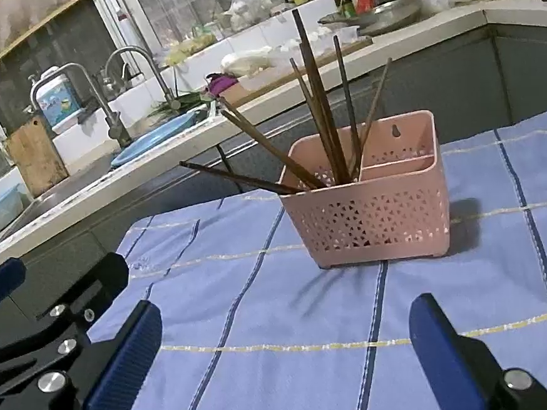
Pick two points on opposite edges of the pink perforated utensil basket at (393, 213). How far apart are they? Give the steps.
Physical size ≈ 15.9 cm
Edges: (286, 211), (445, 180)
Size in the image = √((445 - 286)² + (211 - 180)²) = 162 px
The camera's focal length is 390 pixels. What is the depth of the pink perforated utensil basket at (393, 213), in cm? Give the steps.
Distance = focal length × physical size / size in the image = 390 × 15.9 / 162 = 38.3 cm
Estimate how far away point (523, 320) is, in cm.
26.0
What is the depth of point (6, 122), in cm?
123.6
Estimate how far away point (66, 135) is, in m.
1.227
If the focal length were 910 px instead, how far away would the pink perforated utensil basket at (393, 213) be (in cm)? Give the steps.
Distance = focal length × physical size / size in the image = 910 × 15.9 / 162 = 89.3 cm
